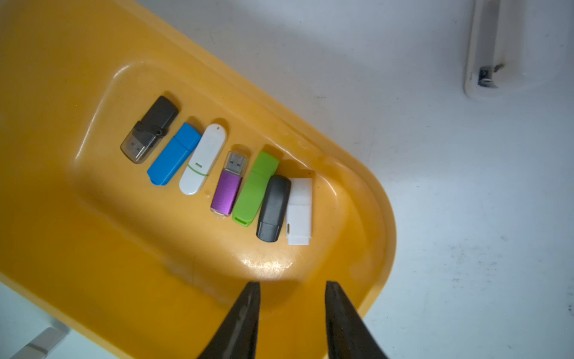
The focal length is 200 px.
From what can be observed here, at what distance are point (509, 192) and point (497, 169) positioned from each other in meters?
0.021

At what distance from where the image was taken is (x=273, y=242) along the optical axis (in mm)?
166

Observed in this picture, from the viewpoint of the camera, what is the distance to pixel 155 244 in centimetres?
17.6

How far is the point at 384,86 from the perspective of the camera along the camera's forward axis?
15.9cm

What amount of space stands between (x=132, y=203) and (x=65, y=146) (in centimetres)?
6.8

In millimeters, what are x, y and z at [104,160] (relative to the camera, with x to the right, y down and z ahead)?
(-156, -15, 172)

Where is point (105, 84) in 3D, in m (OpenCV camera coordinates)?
(-0.148, -0.072, 0.164)

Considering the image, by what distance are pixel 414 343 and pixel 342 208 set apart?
13.6 centimetres

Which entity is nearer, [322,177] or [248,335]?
[248,335]

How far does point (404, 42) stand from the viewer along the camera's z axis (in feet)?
0.510

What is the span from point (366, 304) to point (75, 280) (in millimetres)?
182

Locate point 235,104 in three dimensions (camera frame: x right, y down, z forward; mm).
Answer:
(-40, -56, 161)

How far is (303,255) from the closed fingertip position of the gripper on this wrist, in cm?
8.2

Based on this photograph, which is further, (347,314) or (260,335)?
(260,335)

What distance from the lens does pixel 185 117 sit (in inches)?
6.53

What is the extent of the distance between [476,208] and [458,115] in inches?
2.91

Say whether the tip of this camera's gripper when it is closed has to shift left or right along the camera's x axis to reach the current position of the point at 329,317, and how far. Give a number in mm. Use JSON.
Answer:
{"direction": "right", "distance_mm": 18}

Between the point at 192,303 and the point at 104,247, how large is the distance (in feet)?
0.261

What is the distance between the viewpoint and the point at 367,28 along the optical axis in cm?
15.5

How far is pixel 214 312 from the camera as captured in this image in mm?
165

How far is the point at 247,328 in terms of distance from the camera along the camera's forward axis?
0.076 metres

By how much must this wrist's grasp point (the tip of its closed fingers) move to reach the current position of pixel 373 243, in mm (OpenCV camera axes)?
(54, -13, 31)

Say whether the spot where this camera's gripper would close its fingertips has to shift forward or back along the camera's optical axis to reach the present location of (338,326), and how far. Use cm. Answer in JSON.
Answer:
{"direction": "back", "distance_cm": 2.1}

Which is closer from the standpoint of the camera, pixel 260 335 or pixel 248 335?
pixel 248 335

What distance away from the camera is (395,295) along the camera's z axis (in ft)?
0.584
